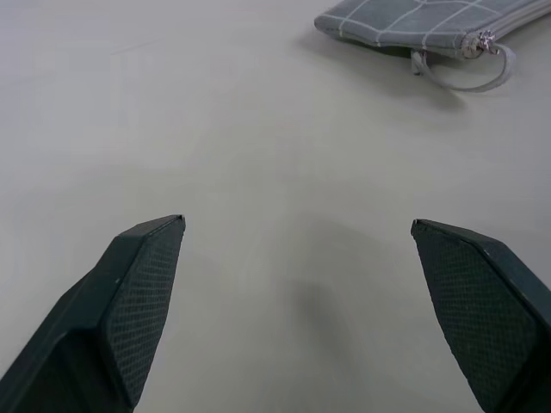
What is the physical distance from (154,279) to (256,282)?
0.172 feet

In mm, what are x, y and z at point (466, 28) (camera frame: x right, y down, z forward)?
(98, -92, 172)

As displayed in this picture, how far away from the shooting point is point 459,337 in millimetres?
76

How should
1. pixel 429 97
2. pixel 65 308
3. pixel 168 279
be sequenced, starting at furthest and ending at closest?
pixel 429 97 > pixel 168 279 > pixel 65 308

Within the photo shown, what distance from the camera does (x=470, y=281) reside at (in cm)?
7.2

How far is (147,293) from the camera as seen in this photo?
0.072 m

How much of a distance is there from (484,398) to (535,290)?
0.080 ft

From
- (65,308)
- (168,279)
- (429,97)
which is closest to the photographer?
(65,308)

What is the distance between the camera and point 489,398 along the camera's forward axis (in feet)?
0.212

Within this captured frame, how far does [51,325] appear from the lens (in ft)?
0.178

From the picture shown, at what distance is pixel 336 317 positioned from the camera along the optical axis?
114mm

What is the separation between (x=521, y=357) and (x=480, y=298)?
0.013m

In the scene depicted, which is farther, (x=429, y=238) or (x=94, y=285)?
(x=429, y=238)

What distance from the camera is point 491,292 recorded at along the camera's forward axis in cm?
6.6

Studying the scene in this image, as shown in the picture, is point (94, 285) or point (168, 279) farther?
point (168, 279)

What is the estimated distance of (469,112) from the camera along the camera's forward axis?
0.587 ft

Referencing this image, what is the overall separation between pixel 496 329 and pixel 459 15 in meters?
0.185

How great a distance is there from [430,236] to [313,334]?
0.161 ft

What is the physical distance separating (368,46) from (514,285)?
0.665 ft

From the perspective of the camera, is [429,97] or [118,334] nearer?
[118,334]

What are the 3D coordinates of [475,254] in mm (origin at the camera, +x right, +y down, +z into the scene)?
(42, 10, 71)

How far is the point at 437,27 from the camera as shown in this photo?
182 mm

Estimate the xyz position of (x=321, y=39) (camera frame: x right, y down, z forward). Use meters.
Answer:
(0.032, -0.117, 0.233)
